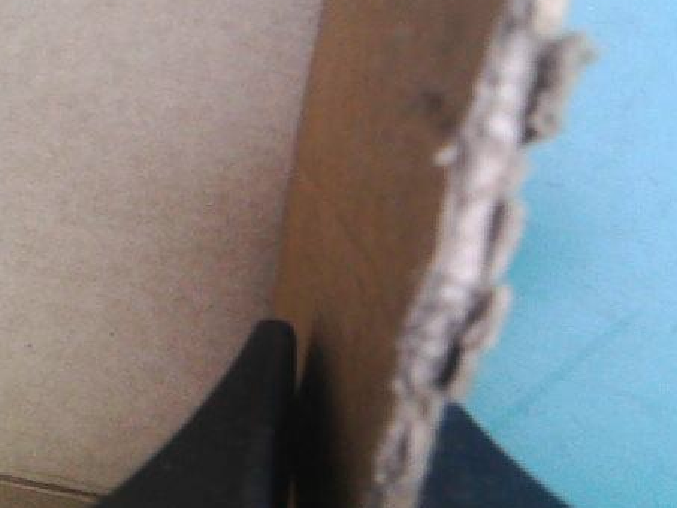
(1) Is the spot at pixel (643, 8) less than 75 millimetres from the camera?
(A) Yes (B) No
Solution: B
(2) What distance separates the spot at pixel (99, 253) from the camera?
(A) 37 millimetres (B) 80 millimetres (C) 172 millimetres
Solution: C
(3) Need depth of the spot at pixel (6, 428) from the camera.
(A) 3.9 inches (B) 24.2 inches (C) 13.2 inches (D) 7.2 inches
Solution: D
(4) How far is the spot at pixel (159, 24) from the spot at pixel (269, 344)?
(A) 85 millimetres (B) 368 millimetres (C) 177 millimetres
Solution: A
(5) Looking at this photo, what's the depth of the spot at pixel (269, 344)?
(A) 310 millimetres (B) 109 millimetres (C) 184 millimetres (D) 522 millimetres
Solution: B
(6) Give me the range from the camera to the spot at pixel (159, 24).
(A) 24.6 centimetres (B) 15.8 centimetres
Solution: B
